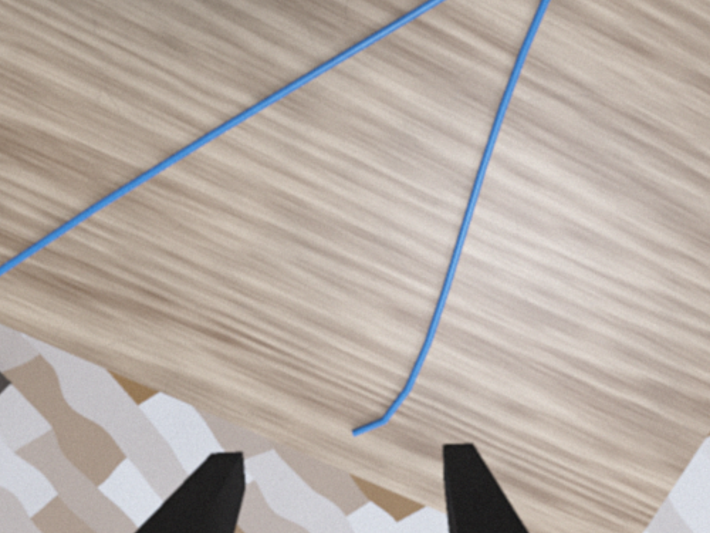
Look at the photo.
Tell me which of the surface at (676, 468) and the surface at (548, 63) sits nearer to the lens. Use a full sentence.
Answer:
Of the two, the surface at (676, 468) and the surface at (548, 63), the one nearest the camera is the surface at (548, 63).
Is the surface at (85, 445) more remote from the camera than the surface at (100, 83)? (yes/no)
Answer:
yes
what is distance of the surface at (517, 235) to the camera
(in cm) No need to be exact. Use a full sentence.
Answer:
In camera coordinates, the surface at (517, 235) has a depth of 35 cm.
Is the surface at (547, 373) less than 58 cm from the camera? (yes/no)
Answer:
yes
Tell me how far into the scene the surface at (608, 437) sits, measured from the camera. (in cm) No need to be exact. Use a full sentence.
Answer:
From where the picture was taken, the surface at (608, 437) is about 38 cm away.
